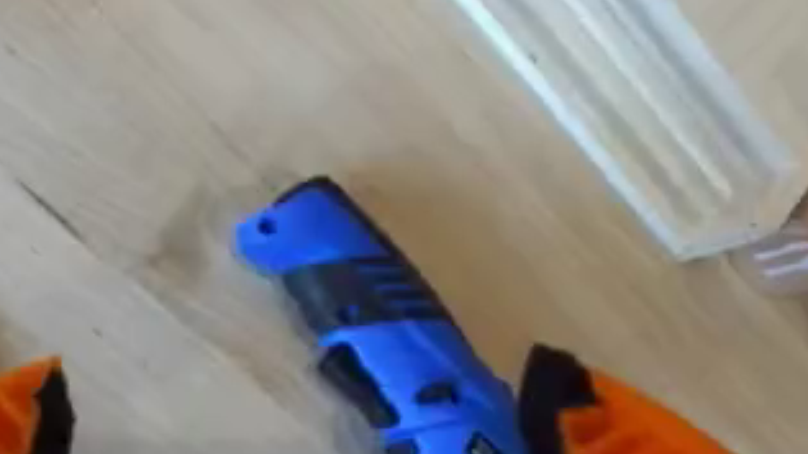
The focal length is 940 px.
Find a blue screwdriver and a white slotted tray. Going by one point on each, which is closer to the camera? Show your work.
Blue screwdriver: pixel (409, 391), depth ≈ 34.4 cm
White slotted tray: pixel (627, 70), depth ≈ 41.4 cm
Compare the depths: 34.4 < 41.4
Answer: blue screwdriver
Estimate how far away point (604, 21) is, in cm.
40.5
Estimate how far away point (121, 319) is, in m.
0.35
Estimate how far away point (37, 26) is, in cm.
35.4
